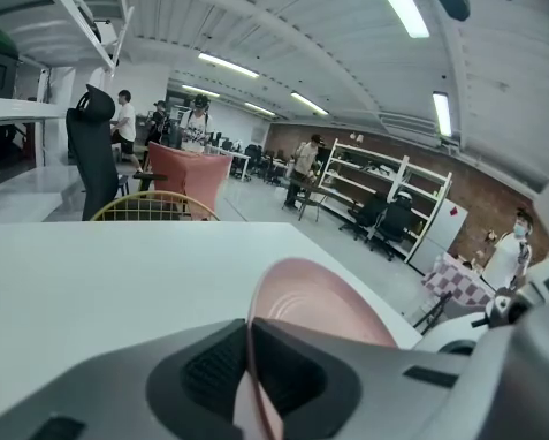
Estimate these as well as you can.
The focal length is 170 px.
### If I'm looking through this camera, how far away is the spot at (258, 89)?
4.40 m

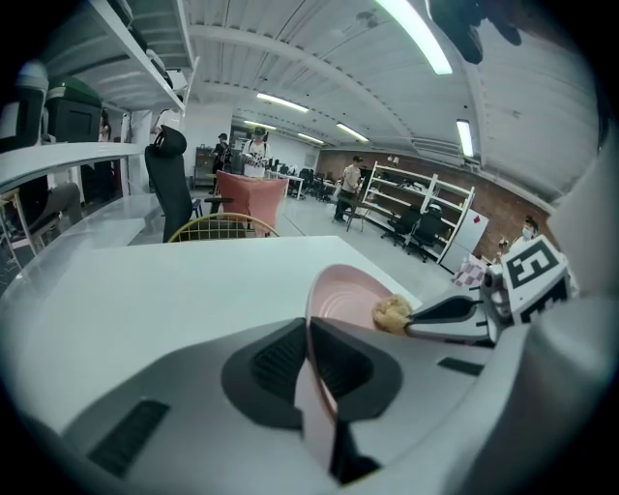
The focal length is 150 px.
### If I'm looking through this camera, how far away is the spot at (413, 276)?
2.24 m

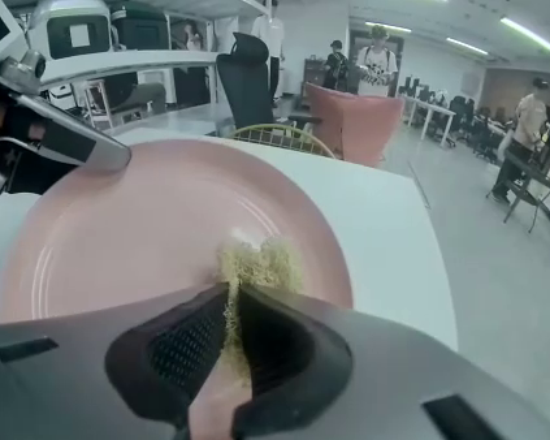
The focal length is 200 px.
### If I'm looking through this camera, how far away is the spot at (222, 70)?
0.78 m

